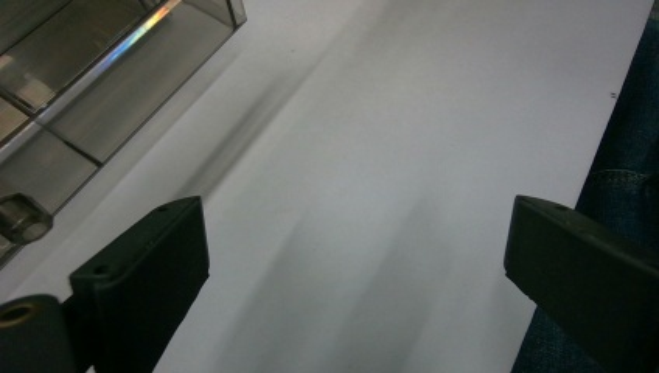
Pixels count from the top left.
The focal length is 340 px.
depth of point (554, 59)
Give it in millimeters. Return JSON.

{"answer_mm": 165}

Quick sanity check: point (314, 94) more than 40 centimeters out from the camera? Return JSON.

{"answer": false}

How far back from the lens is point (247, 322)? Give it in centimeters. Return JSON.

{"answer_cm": 12.1}

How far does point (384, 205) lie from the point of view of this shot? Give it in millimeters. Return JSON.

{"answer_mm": 137}

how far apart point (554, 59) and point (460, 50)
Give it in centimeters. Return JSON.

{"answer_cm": 4.5}

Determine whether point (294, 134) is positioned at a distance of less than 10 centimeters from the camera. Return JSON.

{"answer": false}

